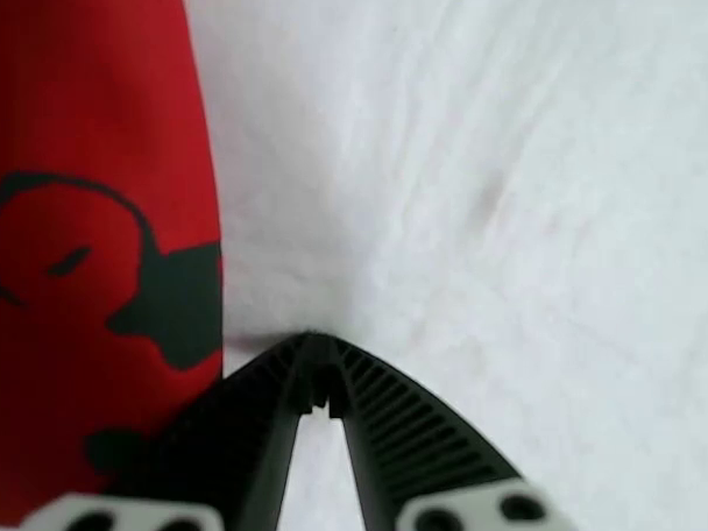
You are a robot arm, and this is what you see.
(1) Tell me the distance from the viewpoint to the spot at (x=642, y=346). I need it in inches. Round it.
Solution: Roughly 6 in
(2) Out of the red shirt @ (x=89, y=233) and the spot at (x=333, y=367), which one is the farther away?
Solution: The spot at (x=333, y=367)
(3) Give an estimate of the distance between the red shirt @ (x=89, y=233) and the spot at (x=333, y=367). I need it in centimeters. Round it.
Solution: Roughly 6 cm
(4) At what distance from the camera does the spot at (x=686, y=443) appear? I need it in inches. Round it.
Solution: Roughly 7 in
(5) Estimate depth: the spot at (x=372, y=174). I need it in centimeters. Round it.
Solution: Roughly 13 cm
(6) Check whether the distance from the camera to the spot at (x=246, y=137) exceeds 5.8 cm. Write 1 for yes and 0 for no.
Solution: 1
